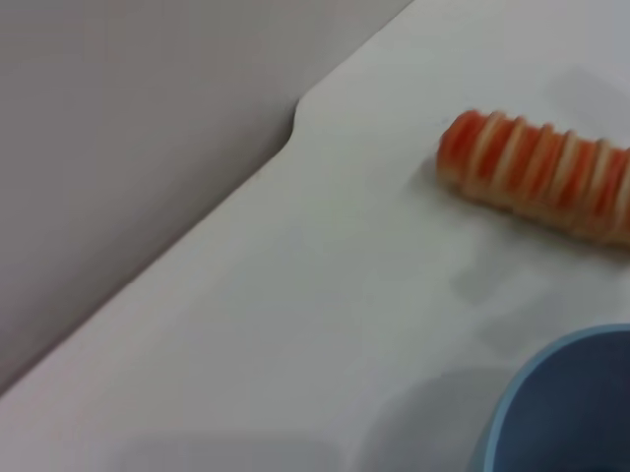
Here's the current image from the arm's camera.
<question>Locate a ridged orange-cream bread loaf and estimate the distance from the camera (cm). If it isn't there, say "none".</question>
<answer><541, 176>, 33.3 centimetres</answer>
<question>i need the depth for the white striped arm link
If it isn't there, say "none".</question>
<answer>none</answer>
